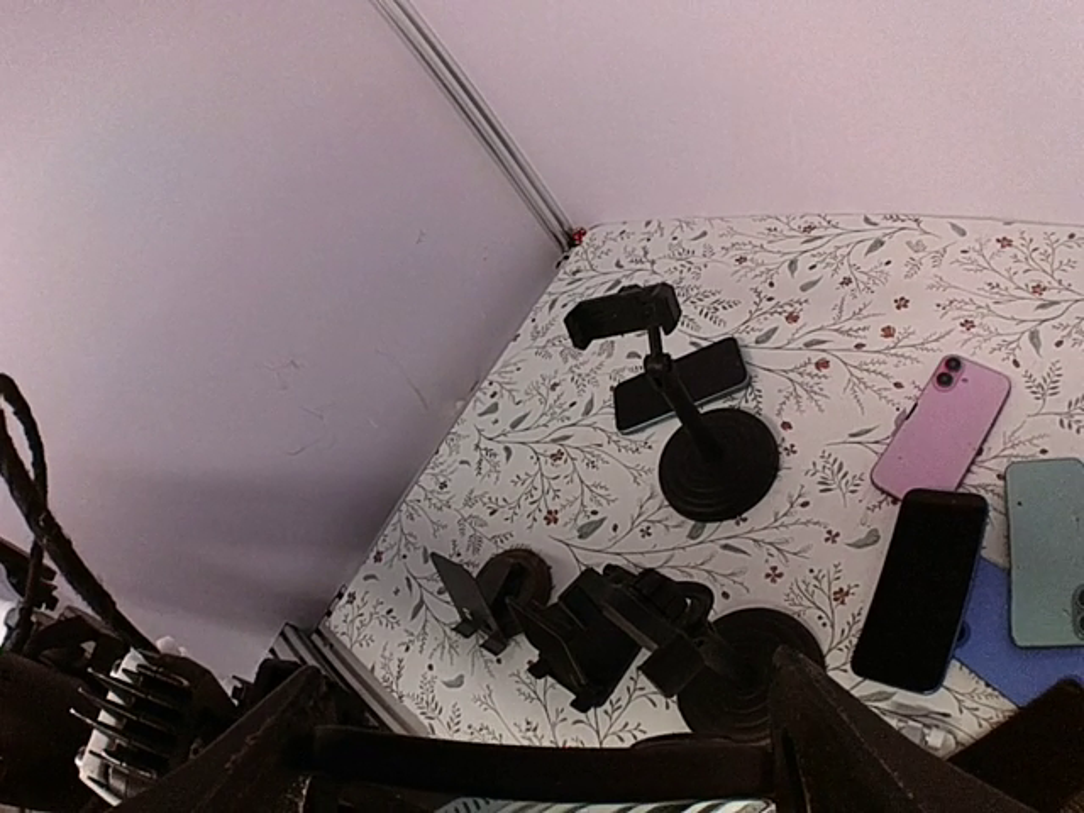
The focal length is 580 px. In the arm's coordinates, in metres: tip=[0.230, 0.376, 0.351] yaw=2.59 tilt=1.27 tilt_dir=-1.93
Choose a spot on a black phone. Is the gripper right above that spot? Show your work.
Black phone: at (908, 636)
Going straight down, the gripper lands at: (819, 781)
Offset right in the picture ≈ 0.083 m
Offset up in the picture ≈ 0.078 m
Picture right, in the arm's axes = (cos(yaw), sin(yaw)) = (cos(2.59), sin(2.59)) = (-0.852, 0.524)
Picture up, in the arm's axes = (-sin(yaw), cos(yaw)) = (-0.524, -0.852)
Move = offset right × picture right + offset up × picture up = 0.083 × (-0.852, 0.524) + 0.078 × (-0.524, -0.852) = (-0.112, -0.023) m
Goal = tip + move = (0.230, 0.376) + (-0.112, -0.023) = (0.118, 0.353) m
Length of the move = √((-0.112)² + (-0.023)²) = 0.114 m
Lined up (within 0.02 m)? 0.114 ≥ 0.02, so no
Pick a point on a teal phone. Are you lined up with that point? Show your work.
Teal phone: at (1044, 490)
Going straight down, the gripper lands at: (819, 781)
Offset right in the picture ≈ 0.222 m
Offset up in the picture ≈ 0.140 m
Picture right, in the arm's axes = (cos(yaw), sin(yaw)) = (cos(2.59), sin(2.59)) = (-0.852, 0.524)
Picture up, in the arm's axes = (-sin(yaw), cos(yaw)) = (-0.524, -0.852)
Move = offset right × picture right + offset up × picture up = 0.222 × (-0.852, 0.524) + 0.140 × (-0.524, -0.852) = (-0.263, -0.003) m
Goal = tip + move = (0.230, 0.376) + (-0.263, -0.003) = (-0.033, 0.373) m
Length of the move = √((-0.263)² + (-0.003)²) = 0.263 m
Lined up (within 0.02 m)? 0.263 ≥ 0.02, so no
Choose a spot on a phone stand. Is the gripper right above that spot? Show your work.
Phone stand: at (720, 461)
Going straight down, the gripper lands at: (819, 781)
Offset right in the picture ≈ -0.018 m
Offset up in the picture ≈ 0.278 m
Picture right, in the arm's axes = (cos(yaw), sin(yaw)) = (cos(2.59), sin(2.59)) = (-0.852, 0.524)
Picture up, in the arm's axes = (-sin(yaw), cos(yaw)) = (-0.524, -0.852)
Move = offset right × picture right + offset up × picture up = -0.018 × (-0.852, 0.524) + 0.278 × (-0.524, -0.852) = (-0.130, -0.246) m
Goal = tip + move = (0.230, 0.376) + (-0.130, -0.246) = (0.100, 0.130) m
Length of the move = √((-0.130)² + (-0.246)²) = 0.278 m
Lined up (within 0.02 m)? 0.278 ≥ 0.02, so no
